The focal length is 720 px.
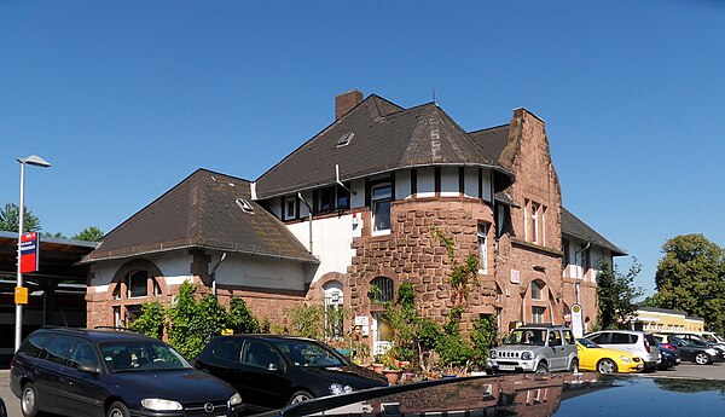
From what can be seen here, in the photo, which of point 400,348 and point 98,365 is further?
point 400,348

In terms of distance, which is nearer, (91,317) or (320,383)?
(320,383)

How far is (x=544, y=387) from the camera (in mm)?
3068

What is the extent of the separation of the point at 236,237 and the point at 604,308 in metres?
22.2

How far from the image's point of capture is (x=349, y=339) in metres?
24.0

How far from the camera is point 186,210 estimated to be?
79.9ft

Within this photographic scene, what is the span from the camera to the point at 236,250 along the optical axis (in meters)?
22.7

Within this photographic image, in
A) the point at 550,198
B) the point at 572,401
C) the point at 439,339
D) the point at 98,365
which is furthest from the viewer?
the point at 550,198

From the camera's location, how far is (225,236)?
2319 cm

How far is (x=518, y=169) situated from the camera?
28.9 metres

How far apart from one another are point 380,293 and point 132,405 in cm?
1407

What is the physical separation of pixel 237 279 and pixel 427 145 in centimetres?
759

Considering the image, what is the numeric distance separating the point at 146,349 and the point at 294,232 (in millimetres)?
14862

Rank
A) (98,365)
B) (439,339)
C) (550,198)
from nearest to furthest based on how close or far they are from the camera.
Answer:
1. (98,365)
2. (439,339)
3. (550,198)

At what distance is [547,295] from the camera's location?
98.5 ft

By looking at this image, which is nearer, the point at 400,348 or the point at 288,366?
the point at 288,366

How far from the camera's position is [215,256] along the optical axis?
22.7m

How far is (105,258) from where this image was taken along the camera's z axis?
24.2m

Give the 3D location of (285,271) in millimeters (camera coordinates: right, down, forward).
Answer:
(-2719, 2227, 25375)

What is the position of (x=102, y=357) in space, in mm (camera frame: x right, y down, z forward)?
(-4091, 2335, 11250)

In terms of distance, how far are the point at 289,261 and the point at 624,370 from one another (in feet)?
40.8

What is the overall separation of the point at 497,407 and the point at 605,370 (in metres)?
24.8

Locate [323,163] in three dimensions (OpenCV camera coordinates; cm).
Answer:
(-147, -168, 2686)
